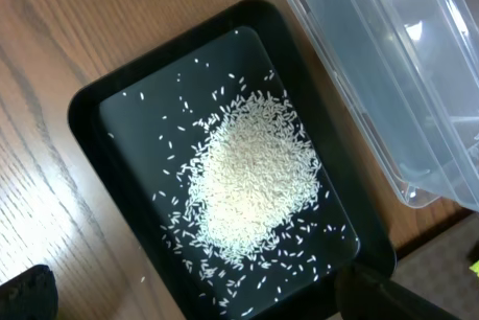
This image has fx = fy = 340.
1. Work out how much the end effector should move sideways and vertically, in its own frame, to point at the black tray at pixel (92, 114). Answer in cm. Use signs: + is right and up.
(-8.8, -2.1)
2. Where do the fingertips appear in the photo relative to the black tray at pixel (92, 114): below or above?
below
